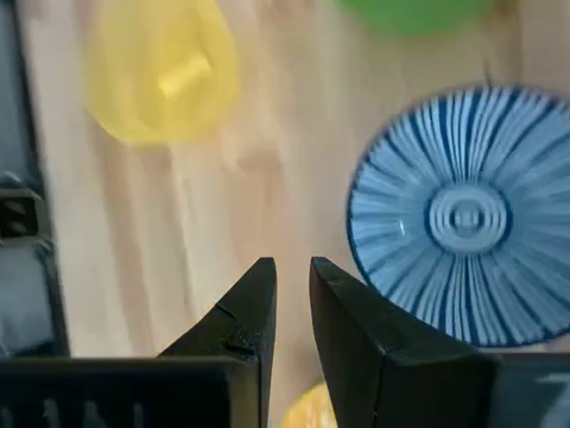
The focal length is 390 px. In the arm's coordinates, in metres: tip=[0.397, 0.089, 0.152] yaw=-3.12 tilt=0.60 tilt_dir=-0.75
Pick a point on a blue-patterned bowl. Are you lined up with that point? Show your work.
Blue-patterned bowl: at (495, 208)
Spot straight below the gripper: (383, 252)
Error right in the picture ≈ 0.062 m
Error up in the picture ≈ 0.026 m
Picture right, in the arm's axes = (cos(yaw), sin(yaw)) = (cos(-3.12), sin(-3.12)) = (-1.000, -0.022)
Picture up, in the arm's axes = (-sin(yaw), cos(yaw)) = (0.022, -1.000)
Move = error right × picture right + error up × picture up = 0.062 × (-1.000, -0.022) + 0.026 × (0.022, -1.000) = (-0.061, -0.027) m
Goal = tip + move = (0.397, 0.089) + (-0.061, -0.027) = (0.336, 0.062) m
Distance to move = √((-0.061)² + (-0.027)²) = 0.067 m
Lined up (within 0.02 m)? 0.067 ≥ 0.02, so no
